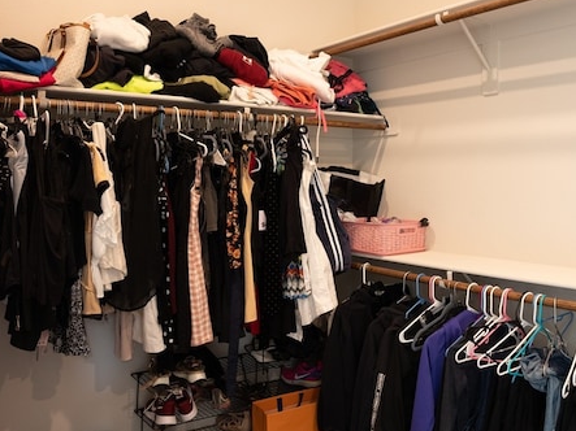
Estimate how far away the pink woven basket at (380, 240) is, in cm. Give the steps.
Opposite edges: (348, 237), (427, 237)
Physical span ≈ 36.1 cm
Span in pixels = 427 − 348 = 79 px
Focal length ≈ 580 px
Distance from the camera = focal length × physical span / span in pixels = 580 × 36.1 / 79 = 265.0 cm
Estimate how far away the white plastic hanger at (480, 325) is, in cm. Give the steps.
Opposite edges: (498, 286), (461, 363)
Physical span ≈ 30.6 cm
Span in pixels = √((498 − 461)² + (363 − 286)²) = 85 px
Distance from the camera = focal length × physical span / span in pixels = 580 × 30.6 / 85 = 208.8 cm
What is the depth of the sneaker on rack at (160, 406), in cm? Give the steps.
Opposite edges: (166, 391), (166, 426)
Physical span ≈ 14.5 cm
Span in pixels = 426 − 391 = 35 px
Distance from the camera = focal length × physical span / span in pixels = 580 × 14.5 / 35 = 240.3 cm
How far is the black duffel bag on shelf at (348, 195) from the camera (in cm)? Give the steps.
Opposite edges: (324, 182), (385, 182)
Physical span ≈ 30.8 cm
Span in pixels = 385 − 324 = 61 px
Distance from the camera = focal length × physical span / span in pixels = 580 × 30.8 / 61 = 292.9 cm
